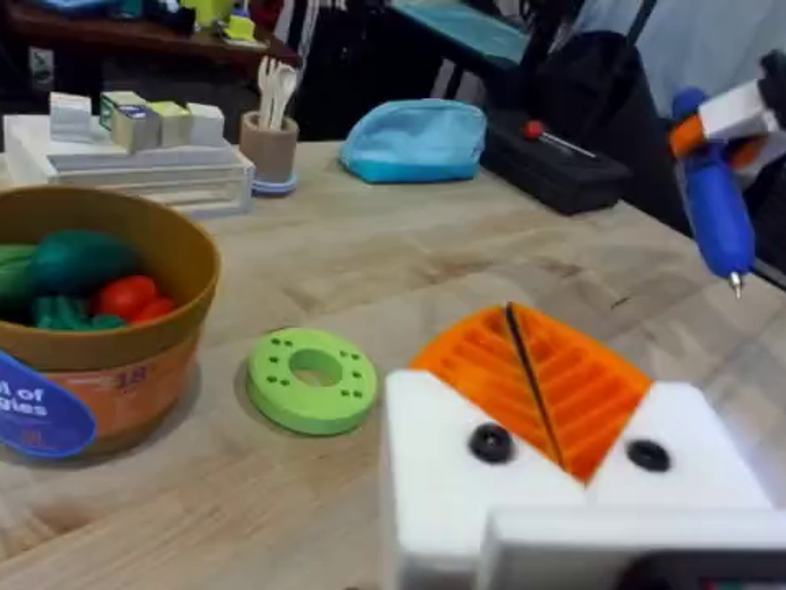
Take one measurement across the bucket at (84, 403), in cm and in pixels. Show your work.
True size ~ 15.3 cm
Edge pixels: (69, 187), (69, 454)
Size in pixels = 454 - 187 = 267 px
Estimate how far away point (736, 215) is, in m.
0.518
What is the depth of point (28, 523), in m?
0.284
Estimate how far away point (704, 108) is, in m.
0.538
